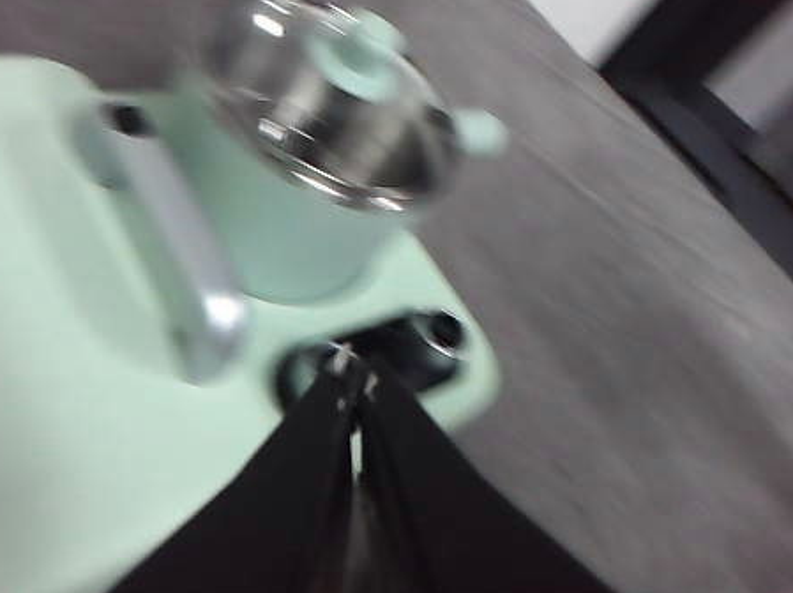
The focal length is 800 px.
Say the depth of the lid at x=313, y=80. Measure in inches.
16.1
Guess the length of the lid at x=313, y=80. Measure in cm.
14.8
